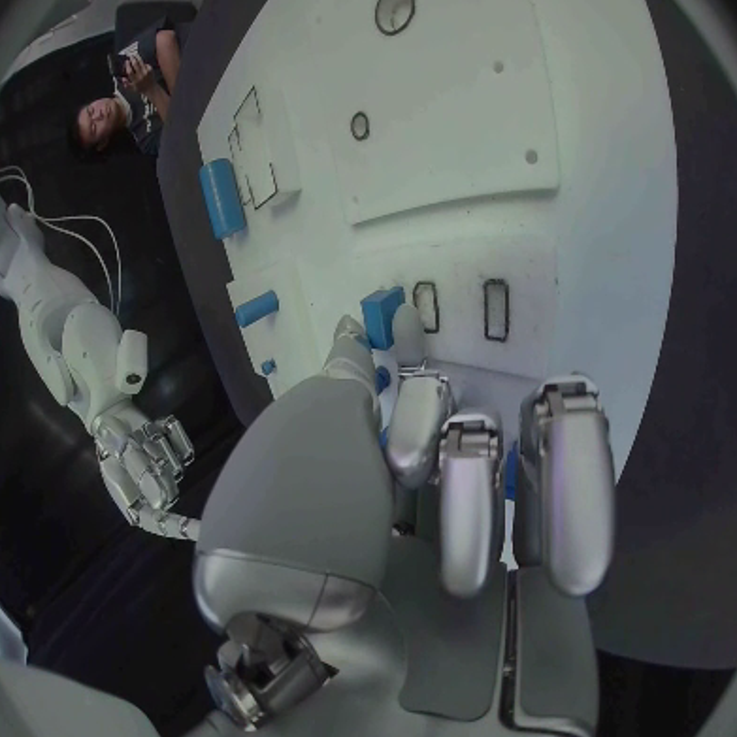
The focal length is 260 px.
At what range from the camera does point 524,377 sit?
0.389 ft

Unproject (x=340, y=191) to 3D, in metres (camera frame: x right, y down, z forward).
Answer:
(-0.017, -0.083, 0.137)

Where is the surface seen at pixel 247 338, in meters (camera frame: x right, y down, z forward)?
(-0.147, -0.031, 0.292)

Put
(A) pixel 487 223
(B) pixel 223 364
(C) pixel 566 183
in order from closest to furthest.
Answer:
(C) pixel 566 183 < (A) pixel 487 223 < (B) pixel 223 364

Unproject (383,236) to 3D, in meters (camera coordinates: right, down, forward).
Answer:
(0.009, -0.061, 0.140)

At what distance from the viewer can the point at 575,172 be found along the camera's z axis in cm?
7.1

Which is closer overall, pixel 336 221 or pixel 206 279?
pixel 336 221

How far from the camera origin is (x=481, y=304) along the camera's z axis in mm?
114

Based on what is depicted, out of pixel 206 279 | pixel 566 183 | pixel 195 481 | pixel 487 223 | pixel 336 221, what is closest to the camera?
pixel 566 183

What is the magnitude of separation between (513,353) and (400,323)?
58 millimetres

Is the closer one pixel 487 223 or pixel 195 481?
pixel 487 223

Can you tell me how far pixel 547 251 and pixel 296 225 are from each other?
0.166 m

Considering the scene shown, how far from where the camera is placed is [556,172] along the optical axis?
0.073 meters

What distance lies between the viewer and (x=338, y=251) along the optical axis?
0.166 metres

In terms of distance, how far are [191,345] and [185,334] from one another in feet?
0.144

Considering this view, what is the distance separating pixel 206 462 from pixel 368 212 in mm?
1076

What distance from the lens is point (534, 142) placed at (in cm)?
7.3

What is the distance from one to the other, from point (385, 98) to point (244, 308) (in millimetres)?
161

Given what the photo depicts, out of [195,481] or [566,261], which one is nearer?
[566,261]

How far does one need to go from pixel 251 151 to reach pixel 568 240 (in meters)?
0.203

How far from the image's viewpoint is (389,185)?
118 millimetres

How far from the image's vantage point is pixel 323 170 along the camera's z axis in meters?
0.145

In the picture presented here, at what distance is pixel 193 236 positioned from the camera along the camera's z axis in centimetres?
33.4
